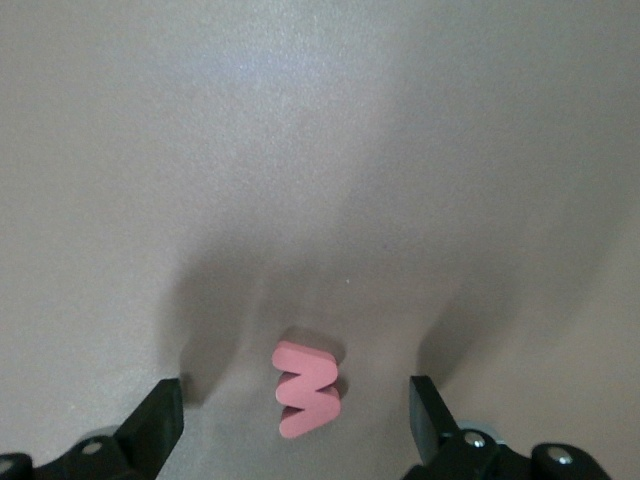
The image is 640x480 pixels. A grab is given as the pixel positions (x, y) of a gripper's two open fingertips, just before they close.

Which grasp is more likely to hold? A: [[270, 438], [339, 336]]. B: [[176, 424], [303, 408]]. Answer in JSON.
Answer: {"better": "A", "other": "finger_hits_object"}

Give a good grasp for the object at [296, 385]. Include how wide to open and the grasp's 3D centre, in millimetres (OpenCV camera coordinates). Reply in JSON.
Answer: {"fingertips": [[249, 390], [364, 372]], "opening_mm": 46, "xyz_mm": [-6, 55, 151]}

